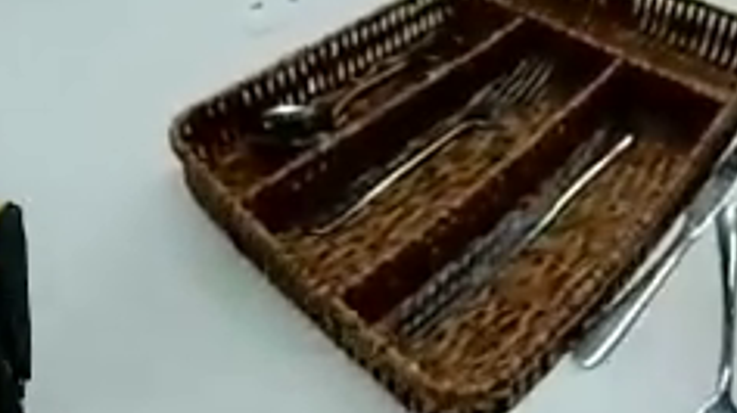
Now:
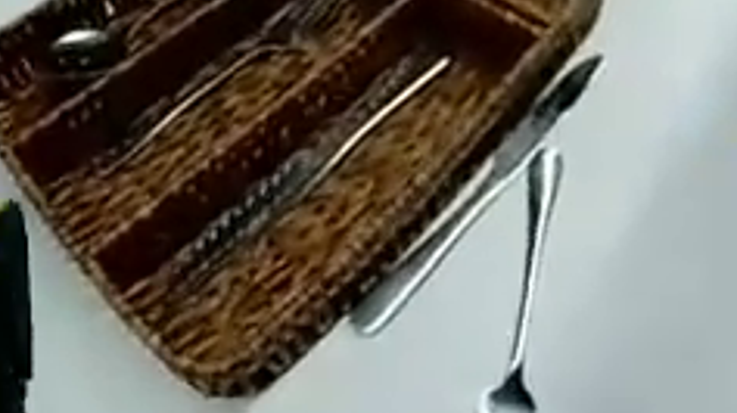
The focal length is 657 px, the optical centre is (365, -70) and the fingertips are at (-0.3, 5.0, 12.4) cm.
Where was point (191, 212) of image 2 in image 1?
[424, 263]
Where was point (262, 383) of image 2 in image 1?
[498, 412]
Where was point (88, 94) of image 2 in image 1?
[313, 157]
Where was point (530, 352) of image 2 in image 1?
[735, 376]
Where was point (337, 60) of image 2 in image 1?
[543, 134]
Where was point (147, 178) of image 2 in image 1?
[366, 236]
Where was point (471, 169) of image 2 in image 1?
[669, 222]
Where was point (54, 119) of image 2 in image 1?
[279, 178]
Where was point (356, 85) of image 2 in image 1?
[557, 156]
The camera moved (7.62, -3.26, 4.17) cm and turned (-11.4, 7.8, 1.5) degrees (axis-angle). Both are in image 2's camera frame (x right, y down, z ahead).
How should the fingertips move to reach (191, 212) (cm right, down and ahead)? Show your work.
Match in image 1: (424, 263)
Lens distortion: too large to triangulate
Estimated depth ≈ 29.7 cm
Right of the camera ≈ -8.7 cm
Down from the camera ≈ 14.0 cm
Offset = (right, down, depth) − fingertips = (-8.7, 14.0, 29.7) − (-0.3, 5.0, 12.4) = (-8.4, 9.0, 17.3) cm
Between the fingers? no
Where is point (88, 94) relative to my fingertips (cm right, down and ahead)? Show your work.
Match in image 1: (313, 157)
Lens distortion: too large to triangulate
Estimated depth ≈ 33.0 cm
Right of the camera ≈ -15.2 cm
Down from the camera ≈ 9.0 cm
Offset = (right, down, depth) − fingertips = (-15.2, 9.0, 33.0) − (-0.3, 5.0, 12.4) = (-14.9, 4.0, 20.6) cm
Between the fingers? no
